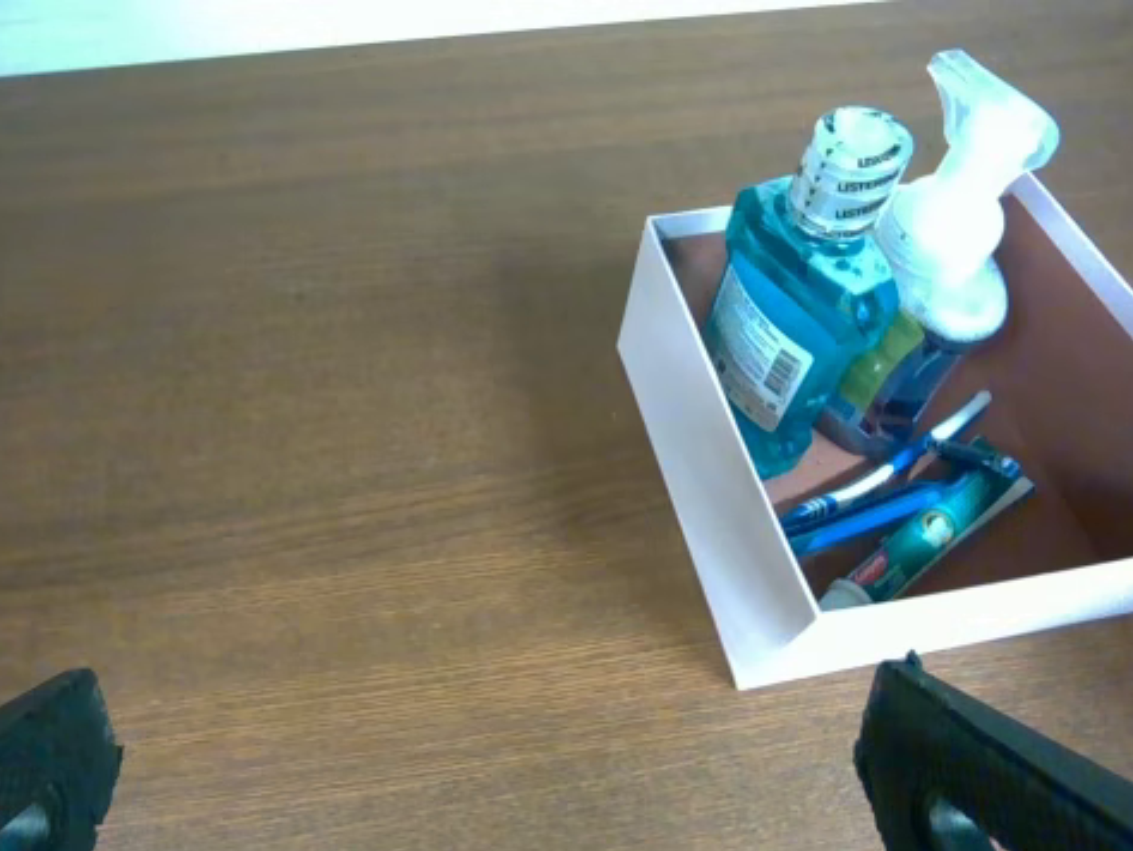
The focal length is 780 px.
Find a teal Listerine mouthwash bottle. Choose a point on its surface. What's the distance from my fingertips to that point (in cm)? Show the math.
Where the fingertips would meet: at (484, 708), depth ≈ 9.5 cm
Teal Listerine mouthwash bottle: at (808, 298), depth ≈ 28.6 cm
Forward = object depth - fingertip depth = 28.6 - 9.5 = 19.1 cm
Right of the fingertips ≈ 11.8 cm
Down from the fingertips ≈ -8.3 cm
Straight-line distance = sqrt(forward^2 + right^2 + down^2) = sqrt(19.1^2 + 11.8^2 + (-8.3)^2) = 23.9 cm
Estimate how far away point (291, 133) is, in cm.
52.5
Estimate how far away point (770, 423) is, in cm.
34.3
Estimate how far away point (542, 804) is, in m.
0.304
